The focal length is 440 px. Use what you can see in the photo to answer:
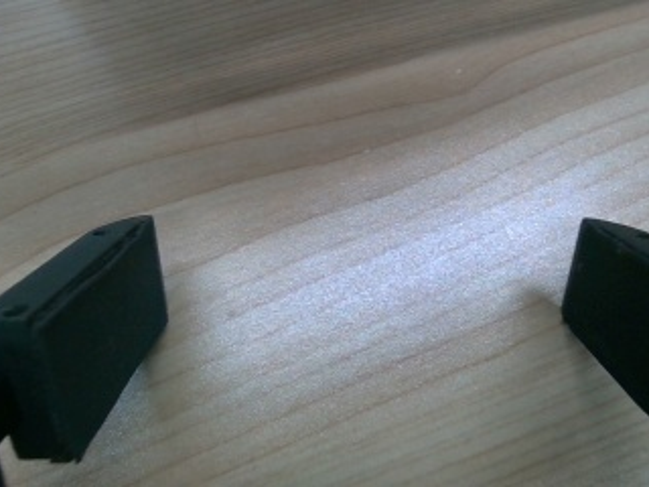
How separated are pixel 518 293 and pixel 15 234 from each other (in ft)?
0.39

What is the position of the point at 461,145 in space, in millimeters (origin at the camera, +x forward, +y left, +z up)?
(116, -36, 26)

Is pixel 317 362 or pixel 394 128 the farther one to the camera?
pixel 394 128

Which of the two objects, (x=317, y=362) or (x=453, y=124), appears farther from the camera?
(x=453, y=124)

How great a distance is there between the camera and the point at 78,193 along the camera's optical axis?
0.364ft

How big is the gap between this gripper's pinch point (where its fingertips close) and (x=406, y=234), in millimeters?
10

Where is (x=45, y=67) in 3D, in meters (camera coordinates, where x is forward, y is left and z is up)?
(0.128, 0.080, 0.050)

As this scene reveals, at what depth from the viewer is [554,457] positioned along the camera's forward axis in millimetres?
86

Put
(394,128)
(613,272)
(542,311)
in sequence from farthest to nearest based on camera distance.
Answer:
(394,128) > (542,311) > (613,272)

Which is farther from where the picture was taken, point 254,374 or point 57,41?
point 57,41

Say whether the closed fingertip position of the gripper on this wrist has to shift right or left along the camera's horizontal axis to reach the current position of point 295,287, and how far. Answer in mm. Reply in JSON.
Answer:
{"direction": "left", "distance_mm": 20}

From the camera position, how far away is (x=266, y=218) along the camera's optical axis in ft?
0.35

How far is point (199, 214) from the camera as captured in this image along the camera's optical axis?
0.11 m

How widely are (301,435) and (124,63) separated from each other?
4.40 inches

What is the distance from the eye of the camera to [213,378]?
9.3 centimetres

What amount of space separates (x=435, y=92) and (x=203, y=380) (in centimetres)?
9.6

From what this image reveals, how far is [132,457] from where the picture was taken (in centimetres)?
8.7

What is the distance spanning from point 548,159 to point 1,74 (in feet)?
0.50

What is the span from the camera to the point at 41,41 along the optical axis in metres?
0.13

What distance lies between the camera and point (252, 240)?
105 mm

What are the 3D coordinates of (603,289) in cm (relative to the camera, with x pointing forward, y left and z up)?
(7.8, -5.0, -0.8)

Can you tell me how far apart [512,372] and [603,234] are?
3.4 centimetres

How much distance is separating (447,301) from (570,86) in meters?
0.08

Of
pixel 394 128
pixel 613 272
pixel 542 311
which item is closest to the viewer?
pixel 613 272

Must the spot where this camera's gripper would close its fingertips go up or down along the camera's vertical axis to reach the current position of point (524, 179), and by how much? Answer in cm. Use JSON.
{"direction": "up", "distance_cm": 1.8}

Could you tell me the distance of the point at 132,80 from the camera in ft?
0.41

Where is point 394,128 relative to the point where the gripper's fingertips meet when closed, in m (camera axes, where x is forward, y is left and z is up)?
(0.007, -0.006, 0.033)
